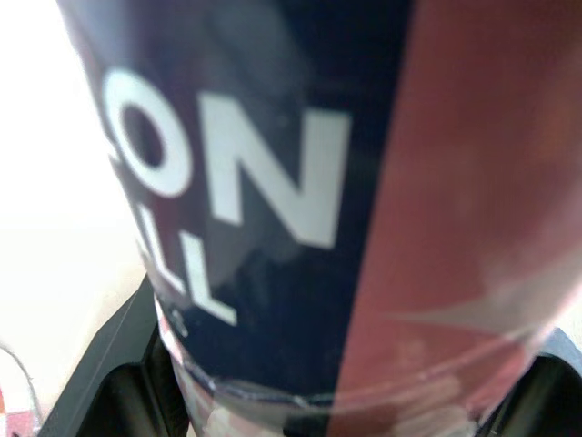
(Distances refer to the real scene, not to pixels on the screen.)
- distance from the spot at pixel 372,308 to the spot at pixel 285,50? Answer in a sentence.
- The distance from the spot at pixel 372,308 to the spot at pixel 285,50 is 32 mm.
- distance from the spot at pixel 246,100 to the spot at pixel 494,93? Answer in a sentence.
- The distance from the spot at pixel 246,100 to the spot at pixel 494,93 is 25 mm.
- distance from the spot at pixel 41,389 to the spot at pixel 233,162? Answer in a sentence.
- The distance from the spot at pixel 41,389 to the spot at pixel 233,162 is 131 mm.
